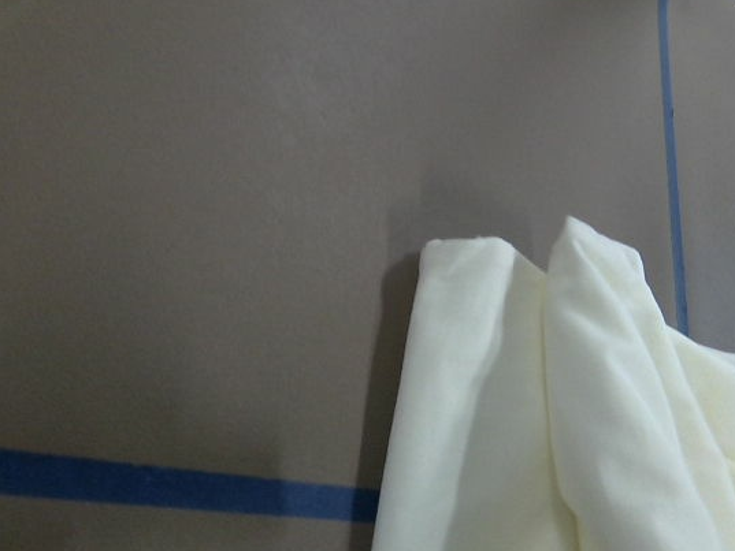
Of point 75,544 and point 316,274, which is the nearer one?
point 75,544

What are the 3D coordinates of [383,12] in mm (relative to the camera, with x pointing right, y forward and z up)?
(6, 249, 103)

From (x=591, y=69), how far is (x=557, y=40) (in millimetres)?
27

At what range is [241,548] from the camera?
17.2 centimetres

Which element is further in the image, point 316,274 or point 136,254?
point 316,274

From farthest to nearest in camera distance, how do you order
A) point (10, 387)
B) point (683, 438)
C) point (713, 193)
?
point (713, 193) → point (683, 438) → point (10, 387)

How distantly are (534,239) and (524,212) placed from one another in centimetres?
1.2

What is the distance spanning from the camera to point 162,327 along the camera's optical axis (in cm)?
17.4

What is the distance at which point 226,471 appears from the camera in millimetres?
175

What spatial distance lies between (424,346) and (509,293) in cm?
4.3

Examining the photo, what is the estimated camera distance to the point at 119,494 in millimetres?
159

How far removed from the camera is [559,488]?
0.713 feet

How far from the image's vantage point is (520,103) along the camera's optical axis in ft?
0.94

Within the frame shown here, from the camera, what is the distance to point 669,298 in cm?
32.3

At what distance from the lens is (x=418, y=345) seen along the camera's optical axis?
0.700 ft

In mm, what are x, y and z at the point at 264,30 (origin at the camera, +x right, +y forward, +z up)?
(-34, 215, 82)

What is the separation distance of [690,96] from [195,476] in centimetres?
36.7

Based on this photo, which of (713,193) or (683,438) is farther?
(713,193)

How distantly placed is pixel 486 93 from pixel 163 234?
0.16 m

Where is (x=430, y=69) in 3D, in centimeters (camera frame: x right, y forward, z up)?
(2.6, 25.7, 8.4)

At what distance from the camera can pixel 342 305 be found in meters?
0.21

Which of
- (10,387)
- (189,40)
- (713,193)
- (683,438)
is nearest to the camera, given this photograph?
(10,387)

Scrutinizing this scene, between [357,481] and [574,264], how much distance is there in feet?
0.36
